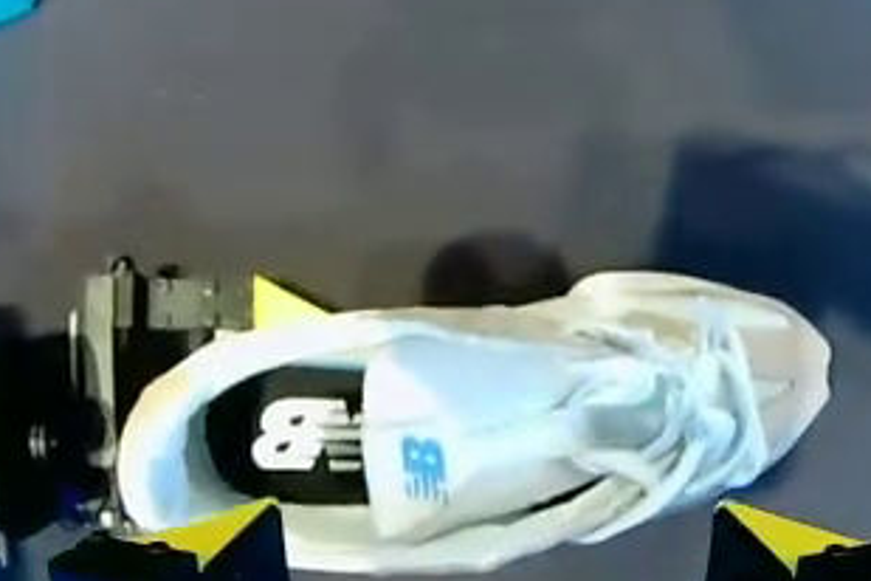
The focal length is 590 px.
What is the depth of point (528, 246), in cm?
27.6
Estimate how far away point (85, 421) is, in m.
0.183
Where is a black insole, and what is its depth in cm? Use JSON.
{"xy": [280, 432], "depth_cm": 22.0}
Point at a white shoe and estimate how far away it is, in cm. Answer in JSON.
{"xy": [418, 435], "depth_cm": 17.7}
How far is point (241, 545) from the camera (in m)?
0.087
